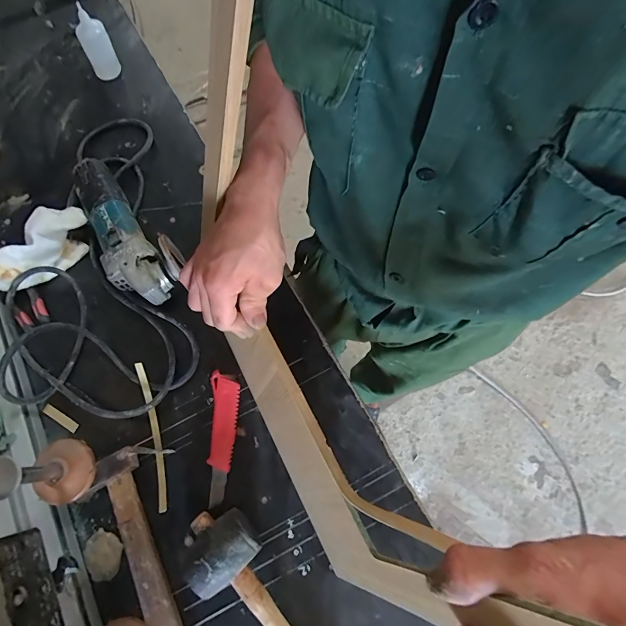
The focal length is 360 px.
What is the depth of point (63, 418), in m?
0.495
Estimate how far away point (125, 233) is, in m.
0.491
